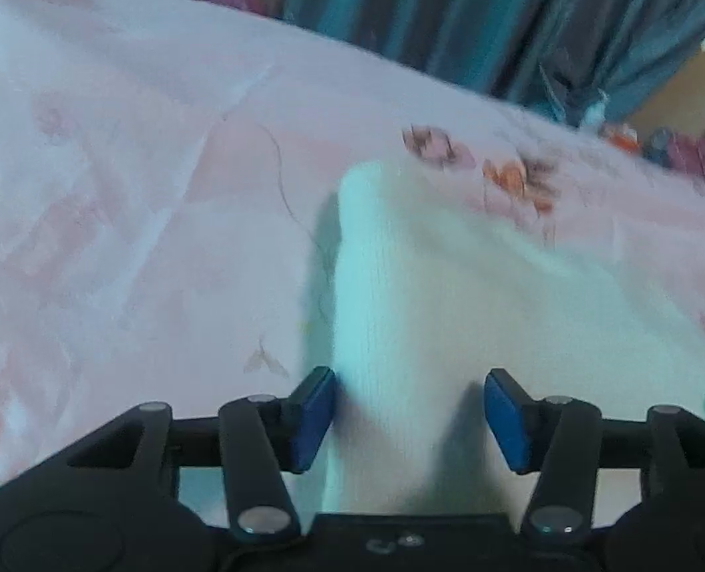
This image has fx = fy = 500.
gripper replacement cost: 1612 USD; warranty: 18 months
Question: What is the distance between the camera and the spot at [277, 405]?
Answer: 11.5 centimetres

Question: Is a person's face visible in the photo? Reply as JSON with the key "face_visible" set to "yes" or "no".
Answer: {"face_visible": "no"}

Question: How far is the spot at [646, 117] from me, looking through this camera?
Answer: 140.7 centimetres

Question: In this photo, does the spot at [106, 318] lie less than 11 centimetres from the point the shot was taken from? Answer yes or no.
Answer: No

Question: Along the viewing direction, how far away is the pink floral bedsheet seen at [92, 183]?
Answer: 22.9 centimetres

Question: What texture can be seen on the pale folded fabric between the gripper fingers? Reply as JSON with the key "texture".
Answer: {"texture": "fine ribbed knit"}

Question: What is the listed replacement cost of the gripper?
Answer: The gripper's replacement cost is 1612 USD.

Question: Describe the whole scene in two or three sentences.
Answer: A black two-fingered gripper with blue pads is held over a pale, folded piece of fabric. The fabric lies on a light pink sheet with printed designs. Dark bluish draped cloth is visible in the background.

